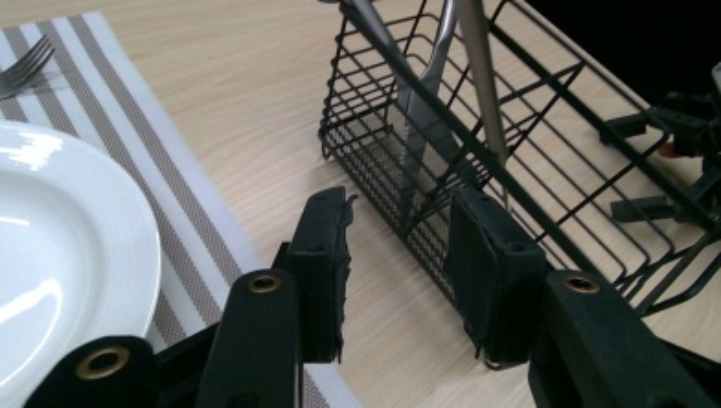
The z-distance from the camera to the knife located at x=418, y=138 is 0.247 meters.
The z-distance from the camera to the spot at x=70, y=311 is 0.216 meters.
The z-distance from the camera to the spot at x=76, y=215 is 0.230 meters.
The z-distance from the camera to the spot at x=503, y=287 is 0.075 meters.
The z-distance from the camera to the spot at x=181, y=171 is 0.283 meters.
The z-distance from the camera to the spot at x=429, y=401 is 0.239 meters.
